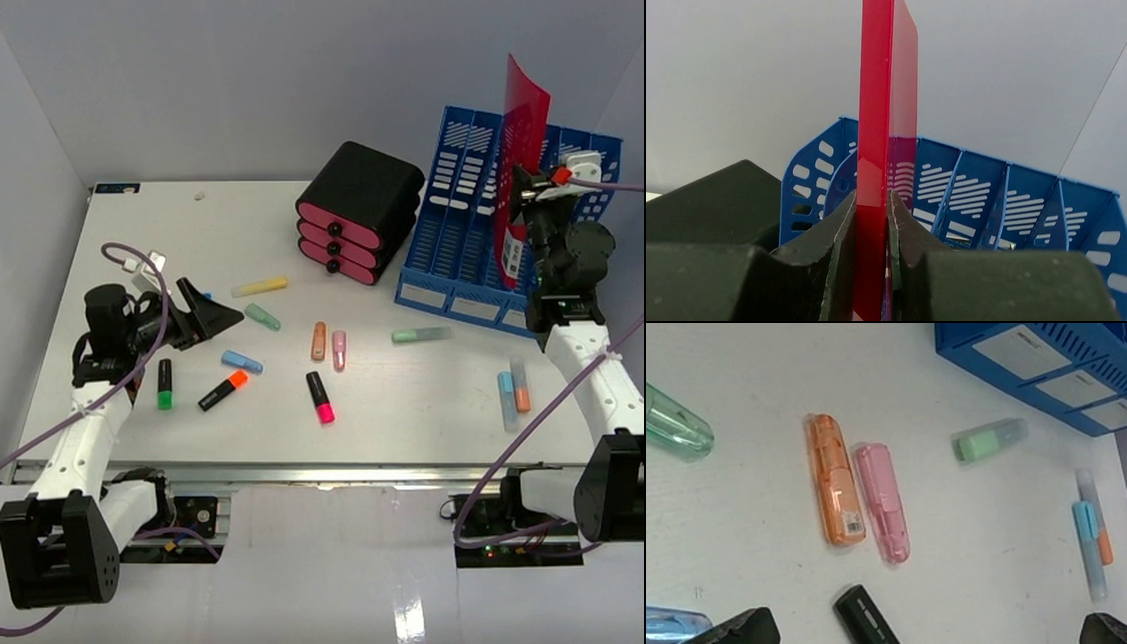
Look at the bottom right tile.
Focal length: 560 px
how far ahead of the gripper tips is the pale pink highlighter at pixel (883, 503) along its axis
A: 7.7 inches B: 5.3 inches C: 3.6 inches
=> A
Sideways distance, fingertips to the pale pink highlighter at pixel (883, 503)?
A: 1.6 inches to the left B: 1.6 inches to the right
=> A
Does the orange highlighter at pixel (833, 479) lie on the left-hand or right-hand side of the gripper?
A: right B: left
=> B
